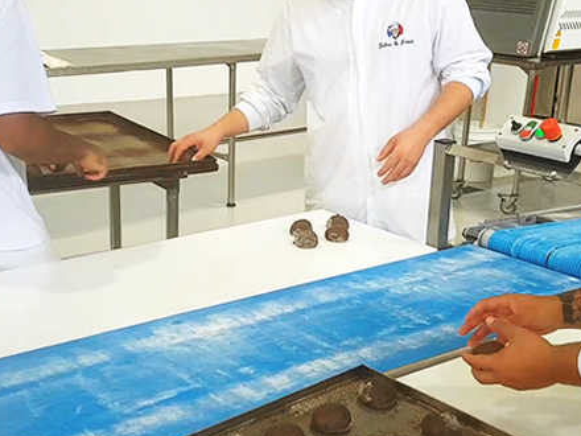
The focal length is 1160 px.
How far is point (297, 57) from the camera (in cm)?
305.8
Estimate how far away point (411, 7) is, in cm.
297.3
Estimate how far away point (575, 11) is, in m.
4.785
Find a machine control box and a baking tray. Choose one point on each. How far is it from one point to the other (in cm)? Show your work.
Machine control box: pixel (540, 139), depth ≈ 265.9 cm
Baking tray: pixel (120, 152), depth ≈ 332.8 cm
Difference across the image ≈ 109.2 cm
Depth difference = 332.8 - 265.9 = 66.9 cm
Straight-line distance = √(difference across the image² + depth difference²) = √(109.2² + 66.9²) = 128.1 cm
